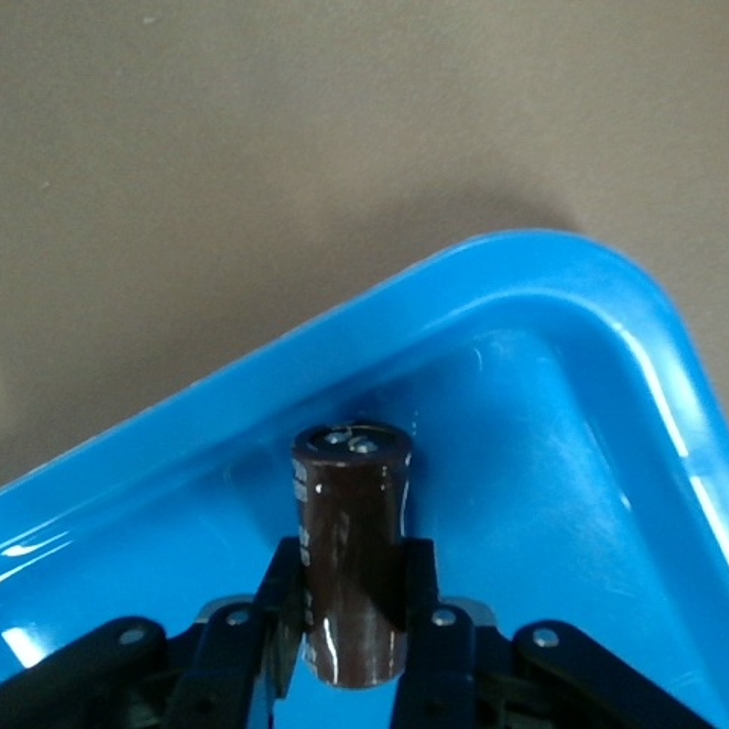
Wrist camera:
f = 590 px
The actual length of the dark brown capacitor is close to 6 centimeters.
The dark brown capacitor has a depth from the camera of 13 centimeters.
